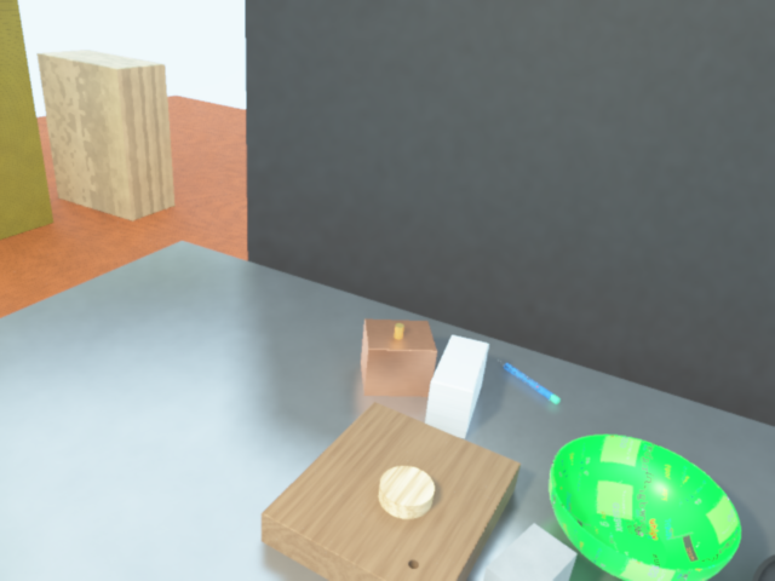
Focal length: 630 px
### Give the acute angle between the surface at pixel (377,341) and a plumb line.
about 90°

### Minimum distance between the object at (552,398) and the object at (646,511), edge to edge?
about 4.9 inches

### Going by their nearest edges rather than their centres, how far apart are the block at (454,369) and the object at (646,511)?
about 3.9 inches

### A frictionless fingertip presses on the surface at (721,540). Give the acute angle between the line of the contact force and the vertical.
about 63°

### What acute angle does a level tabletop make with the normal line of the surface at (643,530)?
about 89°

